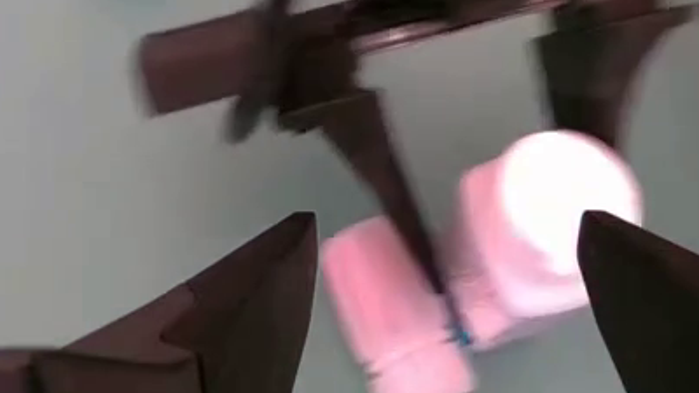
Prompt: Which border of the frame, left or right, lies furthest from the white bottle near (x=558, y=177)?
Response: Left.

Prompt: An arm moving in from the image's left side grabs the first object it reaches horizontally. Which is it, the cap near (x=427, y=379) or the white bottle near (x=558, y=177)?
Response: The cap.

